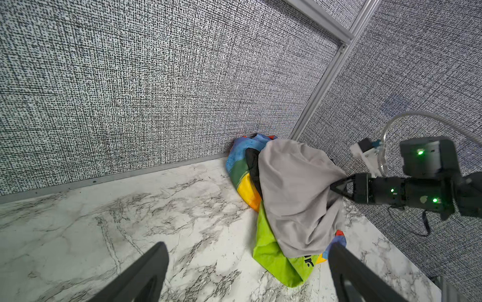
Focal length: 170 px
1. To put the rainbow-striped cloth at pixel (236, 165) at the lime-green cloth at pixel (290, 269), which way in the frame must it move? Answer with up or down.
down
2. If the robot moves its gripper to the left, does the gripper head toward the lime-green cloth at pixel (290, 269)?
no
3. To avoid a collision with the rainbow-striped cloth at pixel (236, 165), should the gripper sidestep left or right?
right
